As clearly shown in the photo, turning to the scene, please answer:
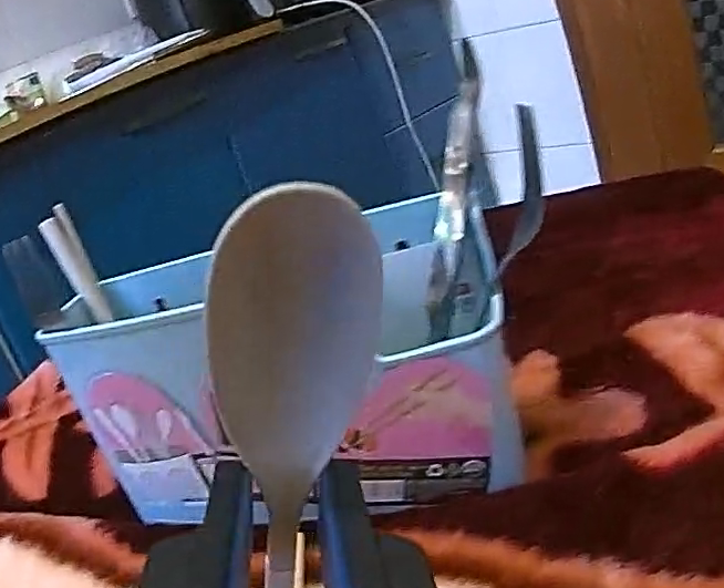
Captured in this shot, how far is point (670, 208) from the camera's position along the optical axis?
0.444m

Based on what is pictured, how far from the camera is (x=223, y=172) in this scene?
1039 millimetres

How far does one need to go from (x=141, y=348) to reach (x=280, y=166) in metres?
0.914

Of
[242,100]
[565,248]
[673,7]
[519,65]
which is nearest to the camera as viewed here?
[565,248]

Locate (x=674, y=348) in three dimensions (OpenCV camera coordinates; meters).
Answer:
(0.149, 0.025, 0.298)

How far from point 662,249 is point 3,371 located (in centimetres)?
74.9

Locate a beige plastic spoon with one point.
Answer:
(295,339)

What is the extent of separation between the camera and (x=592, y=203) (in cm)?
49.4

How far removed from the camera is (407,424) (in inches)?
9.91

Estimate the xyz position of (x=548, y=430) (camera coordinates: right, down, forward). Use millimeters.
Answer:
(86, 61, 300)

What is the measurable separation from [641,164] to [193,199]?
3.159 feet

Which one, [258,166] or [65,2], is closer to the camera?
[258,166]

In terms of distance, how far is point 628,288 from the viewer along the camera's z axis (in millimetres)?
366

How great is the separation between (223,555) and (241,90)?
1.056 metres

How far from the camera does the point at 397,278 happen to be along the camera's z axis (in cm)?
29.0

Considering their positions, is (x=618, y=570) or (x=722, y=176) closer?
(x=618, y=570)

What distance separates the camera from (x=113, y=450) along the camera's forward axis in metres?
0.288

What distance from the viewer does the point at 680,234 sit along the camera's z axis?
15.90 inches
